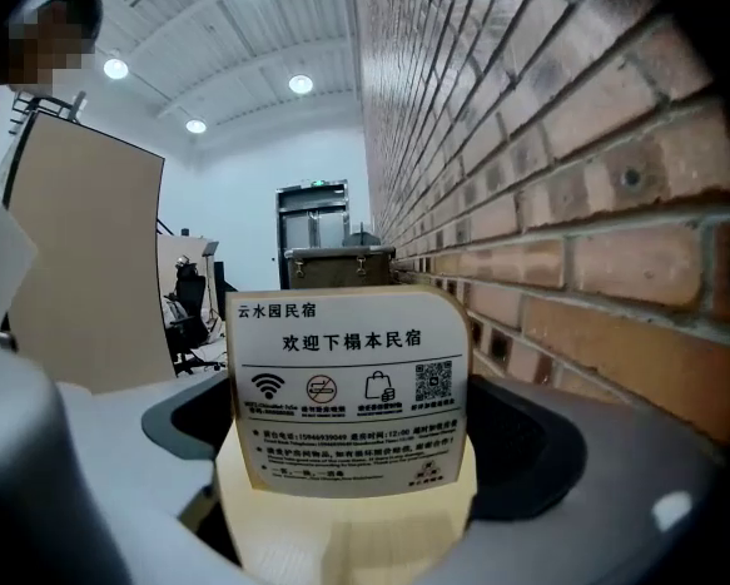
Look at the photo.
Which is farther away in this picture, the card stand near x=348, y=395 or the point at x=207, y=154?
It's the point at x=207, y=154.

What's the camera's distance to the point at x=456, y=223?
I'd estimate 35.2 centimeters.

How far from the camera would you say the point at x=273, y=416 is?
It's 8.0 centimeters away.

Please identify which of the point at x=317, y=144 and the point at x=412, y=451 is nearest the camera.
The point at x=412, y=451, it seems.

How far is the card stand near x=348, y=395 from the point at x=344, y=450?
Somewhere around 3.3 centimeters.

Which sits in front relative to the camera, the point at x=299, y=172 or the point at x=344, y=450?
The closer one is the point at x=344, y=450.

